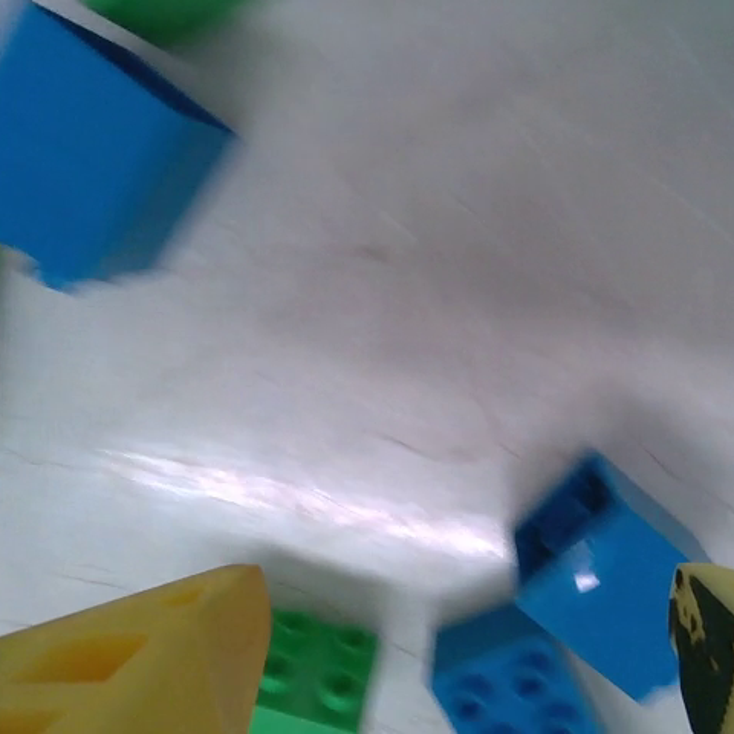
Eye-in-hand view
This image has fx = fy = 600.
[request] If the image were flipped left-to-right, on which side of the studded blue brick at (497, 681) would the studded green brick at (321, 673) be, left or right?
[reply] right
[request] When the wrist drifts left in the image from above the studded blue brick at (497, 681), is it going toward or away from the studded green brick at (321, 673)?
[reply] toward
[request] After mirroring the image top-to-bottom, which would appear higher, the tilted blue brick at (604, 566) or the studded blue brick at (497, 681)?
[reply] the studded blue brick
